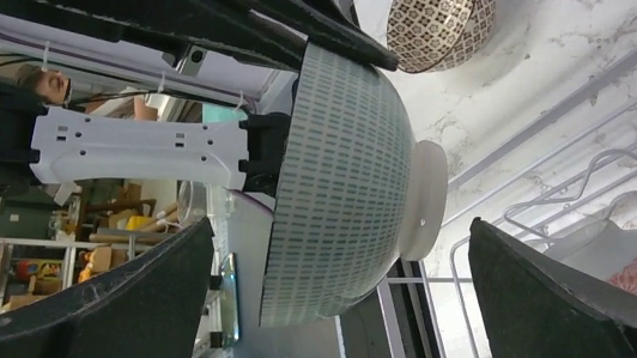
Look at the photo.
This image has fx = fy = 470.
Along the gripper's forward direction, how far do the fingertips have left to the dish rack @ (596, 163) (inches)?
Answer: Measured along the approach axis, the fingertips are short of the dish rack @ (596, 163) by 5 inches.
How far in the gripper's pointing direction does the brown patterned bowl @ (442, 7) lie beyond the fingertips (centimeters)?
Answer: Moving straight along its axis, the tool tip reaches the level of the brown patterned bowl @ (442, 7) after 34 centimeters.
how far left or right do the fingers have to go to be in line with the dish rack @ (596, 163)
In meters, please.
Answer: The lateral offset of the dish rack @ (596, 163) from the gripper fingertips is 0.18 meters right.
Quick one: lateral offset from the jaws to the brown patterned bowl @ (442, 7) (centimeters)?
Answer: The sideways correction needed to align the end effector with the brown patterned bowl @ (442, 7) is 10 centimeters right.
